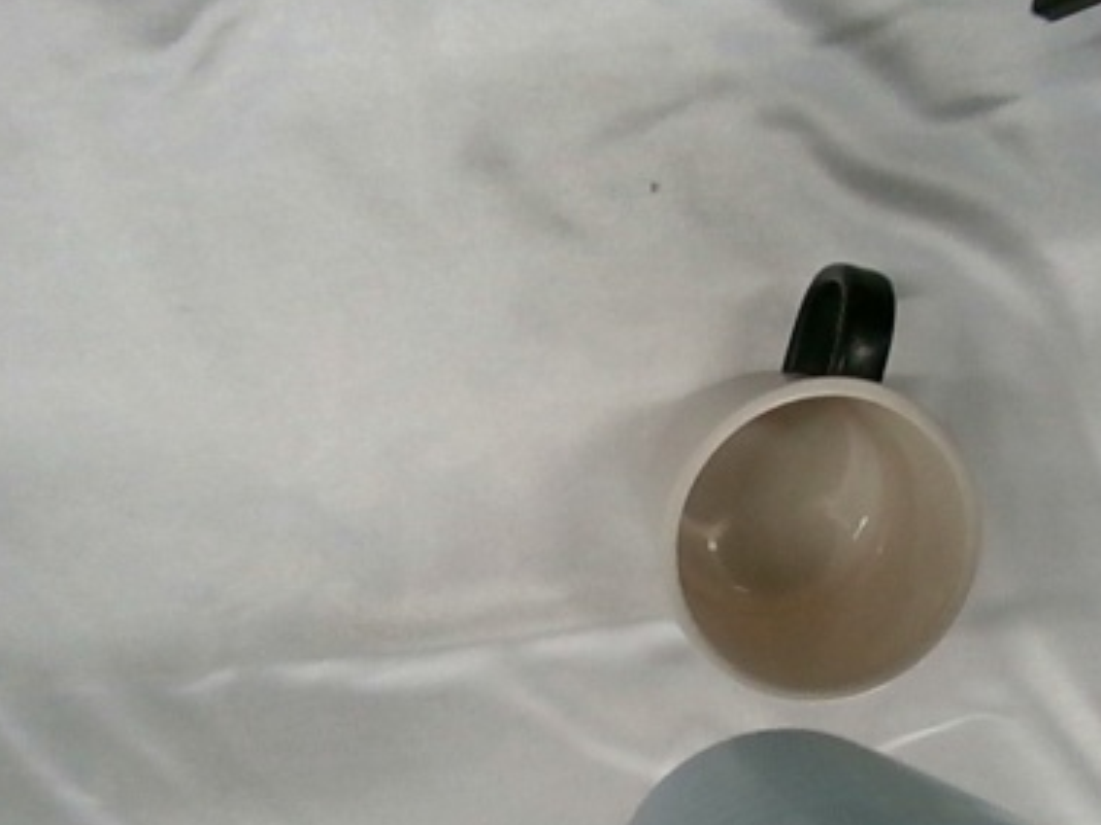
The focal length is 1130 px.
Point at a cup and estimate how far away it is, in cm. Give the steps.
Pixel: (819, 505)
Endpoints: (670, 552), (944, 438)
Apparent span = sqrt((944 - 670)^2 + (552 - 438)^2) = 297 px
Physical span ≈ 10.6 cm
Depth = focal length * physical span / apparent span = 1130 * 10.6 / 297 = 40.3 cm
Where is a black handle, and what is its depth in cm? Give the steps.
Pixel: (846, 319)
Endpoints: (833, 375), (855, 266)
Apparent span = sqrt((855 - 833)^2 + (375 - 266)^2) = 111 px
Physical span ≈ 3.2 cm
Depth = focal length * physical span / apparent span = 1130 * 3.2 / 111 = 32.6 cm
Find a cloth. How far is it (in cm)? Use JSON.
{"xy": [243, 257], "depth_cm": 36.6}
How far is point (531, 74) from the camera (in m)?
0.362
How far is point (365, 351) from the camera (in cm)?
37.8
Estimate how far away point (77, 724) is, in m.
0.399
